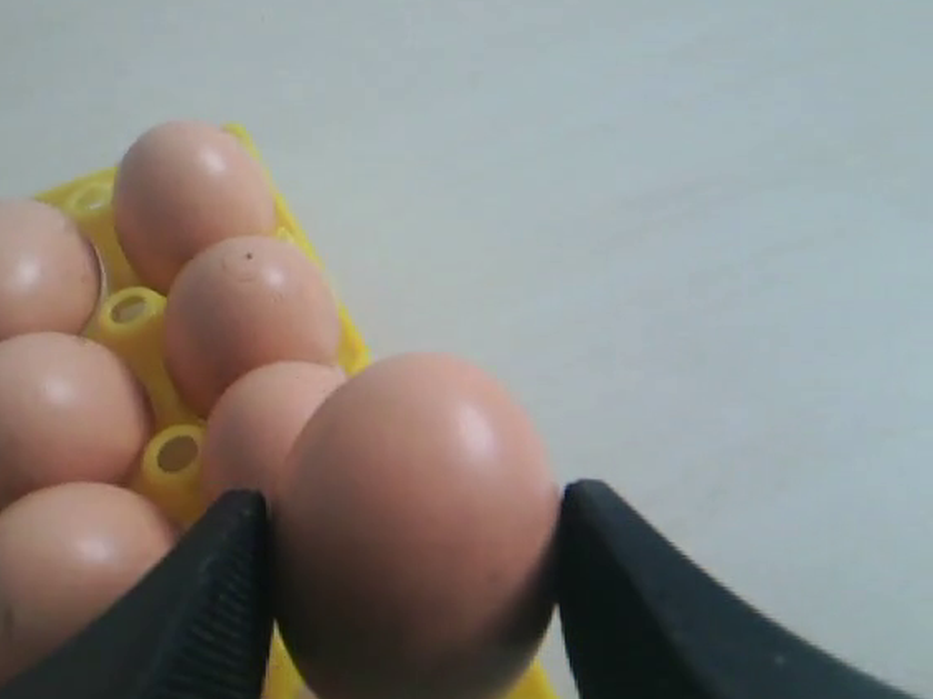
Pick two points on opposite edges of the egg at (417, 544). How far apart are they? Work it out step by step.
Physical size ≈ 3.6 cm
Endpoints: (276, 549), (552, 540)
Size in pixels = √((552 - 276)² + (549 - 540)²) = 276 px
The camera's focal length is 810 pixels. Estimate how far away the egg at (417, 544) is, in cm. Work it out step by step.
Distance from the camera = focal length × physical size / size in pixels = 810 × 3.6 / 276 = 10.6 cm
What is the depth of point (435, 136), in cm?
30.7
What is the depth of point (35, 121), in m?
0.340
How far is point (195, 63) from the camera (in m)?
0.351
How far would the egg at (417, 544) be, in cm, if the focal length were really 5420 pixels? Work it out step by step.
Distance from the camera = focal length × physical size / size in pixels = 5420 × 3.6 / 276 = 70.7 cm
